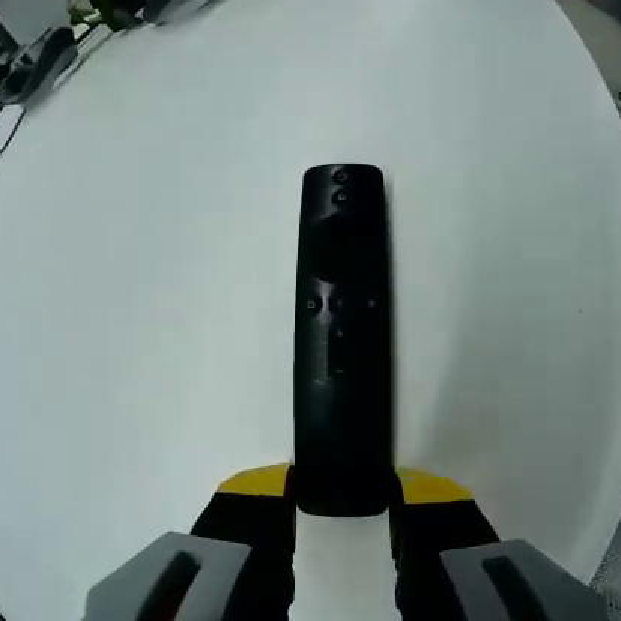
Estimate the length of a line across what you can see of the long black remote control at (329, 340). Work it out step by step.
True size ~ 3.6 cm
Endpoints: (295, 340), (391, 340)
Size in the image = 391 - 295 = 96 px
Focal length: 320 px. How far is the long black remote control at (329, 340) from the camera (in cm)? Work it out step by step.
Depth = focal length * true size / size in the image = 320 * 3.6 / 96 = 12.0 cm
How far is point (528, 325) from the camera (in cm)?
13.4
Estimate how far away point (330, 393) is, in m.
0.111
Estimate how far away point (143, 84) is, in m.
0.189
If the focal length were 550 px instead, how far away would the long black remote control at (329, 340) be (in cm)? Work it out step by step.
Depth = focal length * true size / size in the image = 550 * 3.6 / 96 = 20.6 cm
